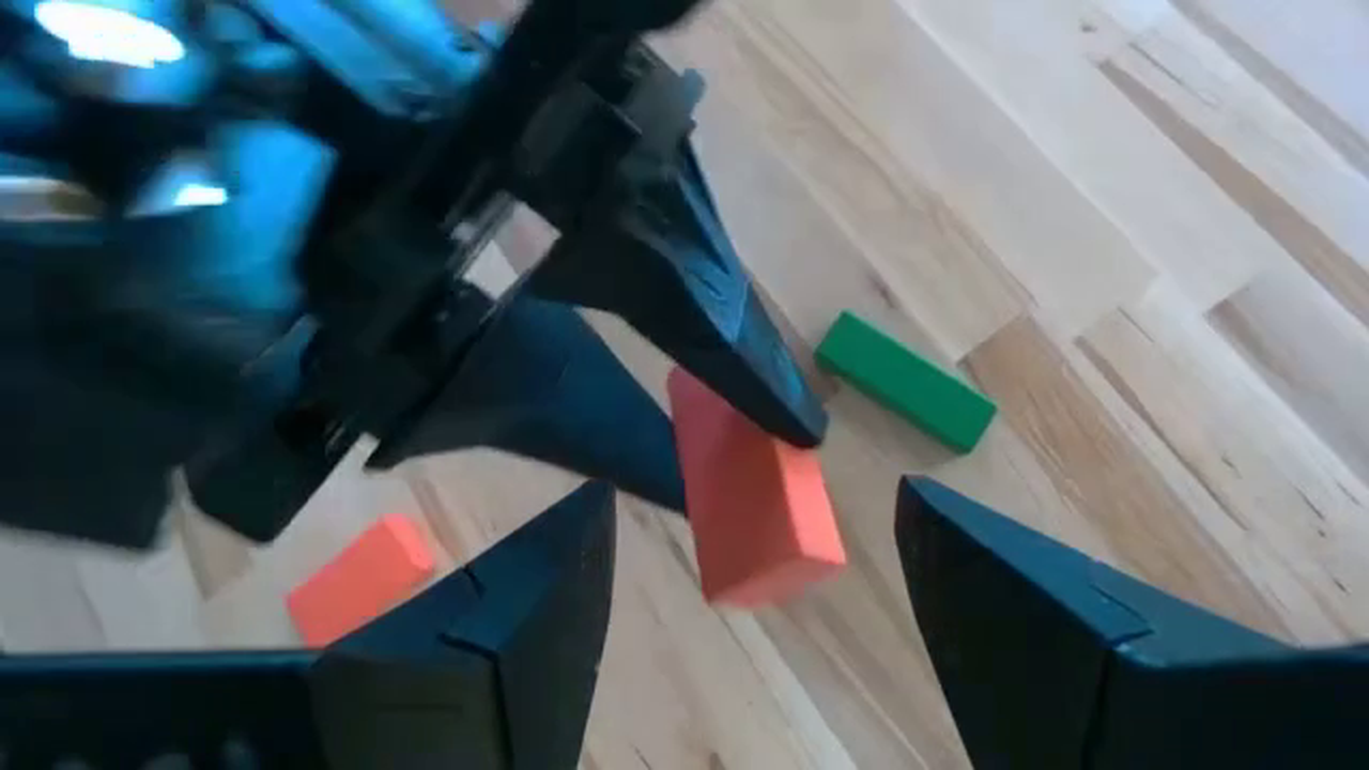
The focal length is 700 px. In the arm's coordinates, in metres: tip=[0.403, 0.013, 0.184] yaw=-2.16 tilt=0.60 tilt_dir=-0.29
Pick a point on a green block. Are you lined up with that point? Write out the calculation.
Green block: at (914, 388)
Spot straight below the gripper: (783, 509)
Offset right in the picture ≈ 0.043 m
Offset up in the picture ≈ 0.052 m
Picture right, in the arm's axes = (cos(yaw), sin(yaw)) = (cos(-2.16), sin(-2.16)) = (-0.556, -0.831)
Picture up, in the arm's axes = (-sin(yaw), cos(yaw)) = (0.831, -0.556)
Move = offset right × picture right + offset up × picture up = 0.043 × (-0.556, -0.831) + 0.052 × (0.831, -0.556) = (0.019, -0.065) m
Target = tip + move = (0.403, 0.013) + (0.019, -0.065) = (0.422, -0.052) m
Distance to move = √(0.019² + (-0.065)²) = 0.068 m
Lined up (within 0.02 m)? 0.068 ≥ 0.02, so no
